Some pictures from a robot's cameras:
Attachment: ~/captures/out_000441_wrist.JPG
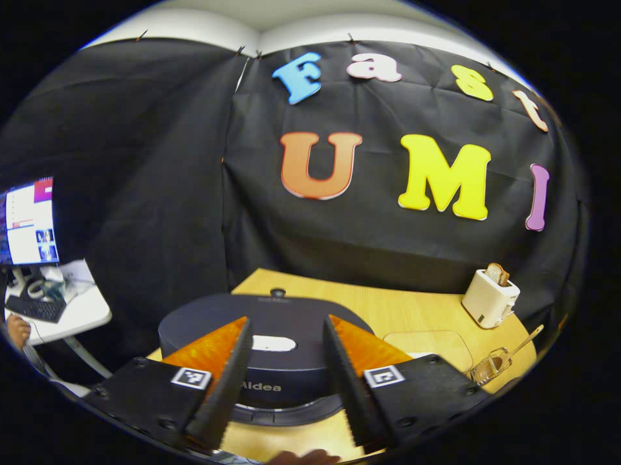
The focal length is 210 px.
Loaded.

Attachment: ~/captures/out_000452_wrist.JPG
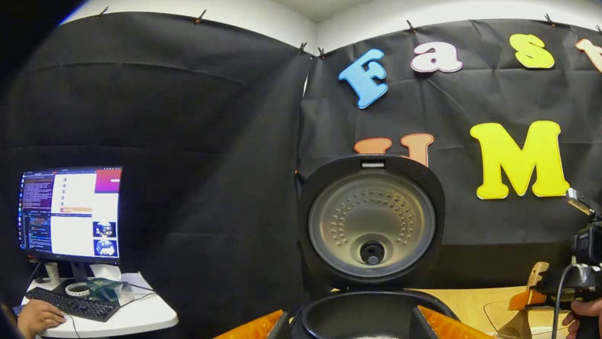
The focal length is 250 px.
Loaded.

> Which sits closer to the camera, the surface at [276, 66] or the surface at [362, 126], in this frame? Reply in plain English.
the surface at [362, 126]
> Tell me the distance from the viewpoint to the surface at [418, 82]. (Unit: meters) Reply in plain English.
Estimated at 0.823 m.
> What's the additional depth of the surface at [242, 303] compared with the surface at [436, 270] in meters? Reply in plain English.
Something like 0.189 m.
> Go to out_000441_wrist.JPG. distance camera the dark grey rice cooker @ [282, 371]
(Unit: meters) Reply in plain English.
Around 0.111 m.
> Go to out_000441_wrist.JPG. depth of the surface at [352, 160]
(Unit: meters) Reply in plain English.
The camera is 0.628 m from the surface at [352, 160].
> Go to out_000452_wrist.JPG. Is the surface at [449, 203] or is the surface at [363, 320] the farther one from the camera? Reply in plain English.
I think the surface at [449, 203].
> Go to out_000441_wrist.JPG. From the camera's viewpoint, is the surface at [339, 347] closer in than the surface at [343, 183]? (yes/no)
yes
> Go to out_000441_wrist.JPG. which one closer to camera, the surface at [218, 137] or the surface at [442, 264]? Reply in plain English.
That's the surface at [442, 264].
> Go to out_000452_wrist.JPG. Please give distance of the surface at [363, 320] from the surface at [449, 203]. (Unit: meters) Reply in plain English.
0.519 m
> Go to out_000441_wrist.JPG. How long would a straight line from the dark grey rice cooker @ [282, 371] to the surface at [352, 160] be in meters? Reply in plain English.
~0.659 m
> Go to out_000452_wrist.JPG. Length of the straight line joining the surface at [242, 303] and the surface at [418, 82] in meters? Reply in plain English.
Estimated: 1.203 m.
